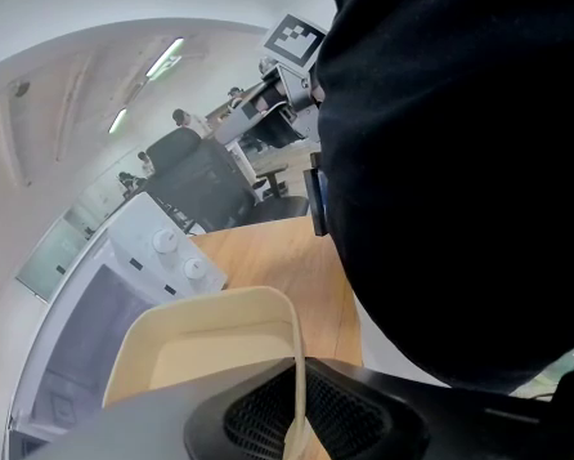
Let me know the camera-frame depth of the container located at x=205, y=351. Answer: about 14.0 cm
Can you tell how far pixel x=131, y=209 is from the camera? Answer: about 26.2 cm
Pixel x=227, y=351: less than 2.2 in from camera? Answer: no
